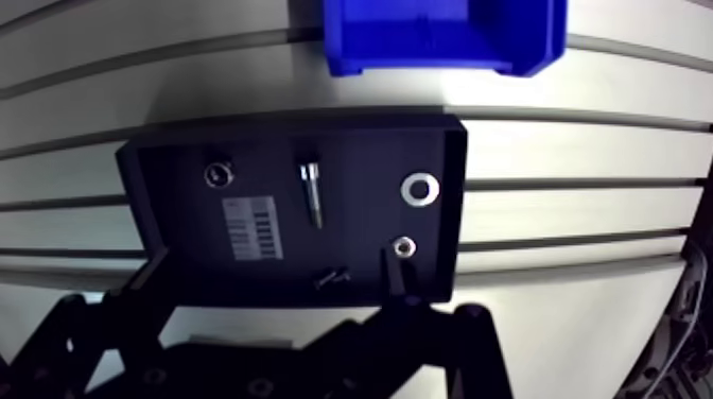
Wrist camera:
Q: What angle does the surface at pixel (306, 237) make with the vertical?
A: Approximately 89 degrees.
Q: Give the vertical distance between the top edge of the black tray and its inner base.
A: Approximately 1.0 in.
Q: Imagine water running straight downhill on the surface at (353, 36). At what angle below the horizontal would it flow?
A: Approximately 64 degrees.
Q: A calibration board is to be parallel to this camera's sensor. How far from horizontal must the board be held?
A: Approximately 28 degrees.
